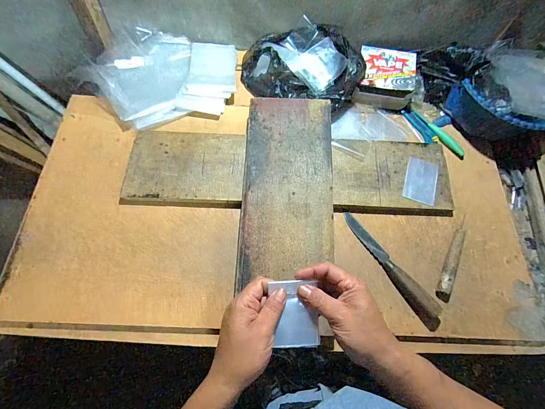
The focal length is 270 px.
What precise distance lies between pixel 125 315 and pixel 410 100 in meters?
0.794

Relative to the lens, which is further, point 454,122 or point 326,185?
point 454,122

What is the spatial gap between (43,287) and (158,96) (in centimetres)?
47.6

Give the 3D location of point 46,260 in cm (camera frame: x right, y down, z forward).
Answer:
(-44.0, 10.8, 52.0)

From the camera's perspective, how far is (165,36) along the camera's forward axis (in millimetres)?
715

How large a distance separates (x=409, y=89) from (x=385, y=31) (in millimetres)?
171

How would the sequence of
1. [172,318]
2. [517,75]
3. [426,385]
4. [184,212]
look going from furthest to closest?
1. [517,75]
2. [184,212]
3. [172,318]
4. [426,385]

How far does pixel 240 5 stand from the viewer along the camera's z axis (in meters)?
0.637

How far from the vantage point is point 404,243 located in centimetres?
56.0

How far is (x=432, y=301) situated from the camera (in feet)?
1.584

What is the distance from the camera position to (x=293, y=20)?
2.130ft

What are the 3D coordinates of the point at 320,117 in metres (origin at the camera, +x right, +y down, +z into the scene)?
(0.105, -0.191, 0.589)

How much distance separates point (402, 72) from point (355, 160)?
267 mm

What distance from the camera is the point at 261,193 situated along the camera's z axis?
0.537m

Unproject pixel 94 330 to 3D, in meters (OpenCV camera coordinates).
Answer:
(-0.324, 0.228, 0.486)

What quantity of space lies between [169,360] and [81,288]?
0.222 m

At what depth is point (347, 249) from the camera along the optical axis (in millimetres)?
554

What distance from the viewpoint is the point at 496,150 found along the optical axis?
0.640 m

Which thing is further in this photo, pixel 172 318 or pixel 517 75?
pixel 517 75

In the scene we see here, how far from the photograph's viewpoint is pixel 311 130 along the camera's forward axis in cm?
58.2

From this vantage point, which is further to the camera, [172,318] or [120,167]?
[120,167]

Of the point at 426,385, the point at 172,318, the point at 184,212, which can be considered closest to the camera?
the point at 426,385

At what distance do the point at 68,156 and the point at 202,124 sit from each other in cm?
30.4
